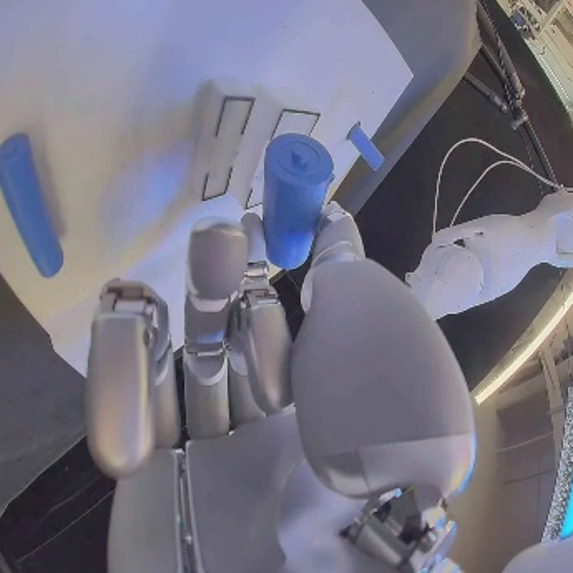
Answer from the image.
Find the distance between the surface at (218, 47) and the surface at (301, 82). I need it in cm.
6.5 centimetres

How far does the surface at (221, 115) lie from the point of view of this shot (cm)?
9.1 centimetres

Depth estimate for the surface at (218, 47), please. I need it in cm.
7.1 centimetres

